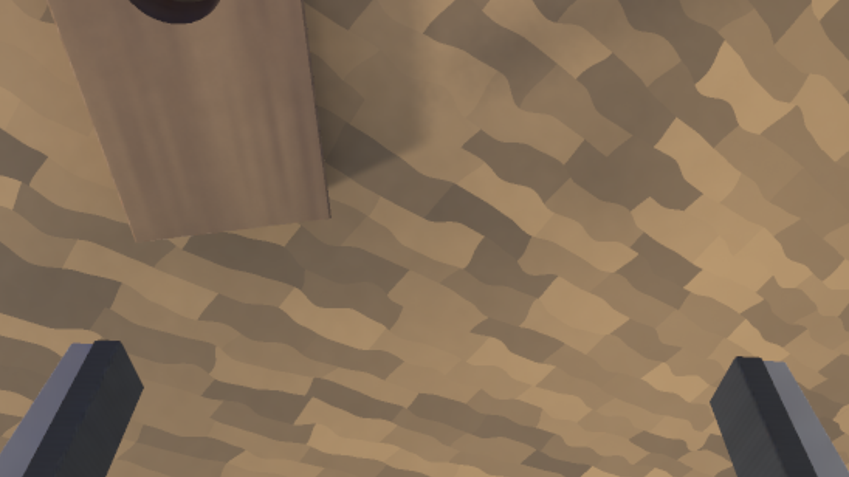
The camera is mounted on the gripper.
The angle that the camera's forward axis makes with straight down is 39 degrees.
